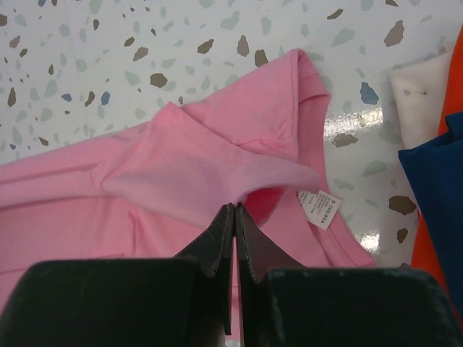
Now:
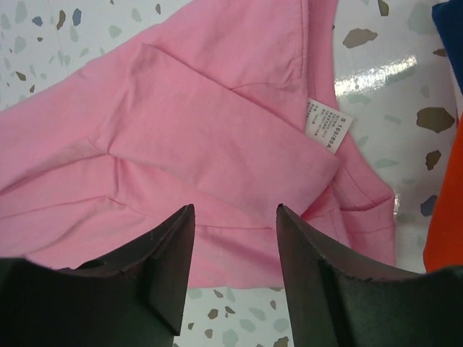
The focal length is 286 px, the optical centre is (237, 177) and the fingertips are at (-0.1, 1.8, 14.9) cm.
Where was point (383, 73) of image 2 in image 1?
[363, 168]
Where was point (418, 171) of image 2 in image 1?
[392, 244]
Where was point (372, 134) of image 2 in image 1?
[356, 213]
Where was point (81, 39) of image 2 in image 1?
[107, 116]
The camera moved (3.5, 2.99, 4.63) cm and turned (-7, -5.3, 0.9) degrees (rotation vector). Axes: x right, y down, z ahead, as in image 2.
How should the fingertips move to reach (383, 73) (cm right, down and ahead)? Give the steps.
Same point in image 1: (363, 168)
Lens distortion: small
With the camera's turn undone = (363, 168) rotated by (7, 5.3, -0.9) degrees = (397, 129)
Disparity in y = 129 − 73 = 56 px
Pixels from centre = 129 − 177 = -48 px
Depth = (focal length × move down − pixels from centre × move ahead) ÷ disparity = (286 × 2.99 − (-48) × 4.63) ÷ 56 = (855.14 − (-222.24)) ÷ 56 = 1077.38 ÷ 56 = 19.2 cm
Right of the camera ≈ 9.9 cm
Down from the camera ≈ -7.2 cm
Offset = (right, down, depth) − fingertips = (9.9, -7.2, 19.2) − (-0.1, 1.8, 14.9) = (10.0, -9.0, 4.3) cm
Between the fingers? no
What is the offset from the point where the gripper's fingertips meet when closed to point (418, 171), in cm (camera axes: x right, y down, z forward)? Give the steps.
Same point in image 1: (392, 244)
Lens distortion: small
With the camera's turn undone = (392, 244) rotated by (7, 5.3, -0.9) degrees = (425, 208)
Disparity in y = 208 − 171 = 37 px
Pixels from centre = 208 − 177 = 31 px
Depth = (focal length × move down − pixels from centre × move ahead) ÷ disparity = (286 × 2.99 − 31 × 4.63) ÷ 37 = (855.14 − 143.53) ÷ 37 = 711.61 ÷ 37 = 19.2 cm
Right of the camera = (x − centre x) × depth ÷ focal length = (418 − 237) × 19.2 ÷ 286 = 12.2 cm
Down from the camera = (y − centre y) × depth ÷ focal length = (171 − 177) × 19.2 ÷ 286 = -0.4 cm
Offset = (right, down, depth) − fingertips = (12.2, -0.4, 19.2) − (-0.1, 1.8, 14.9) = (12.3, -2.2, 4.3) cm
Between the fingers? no
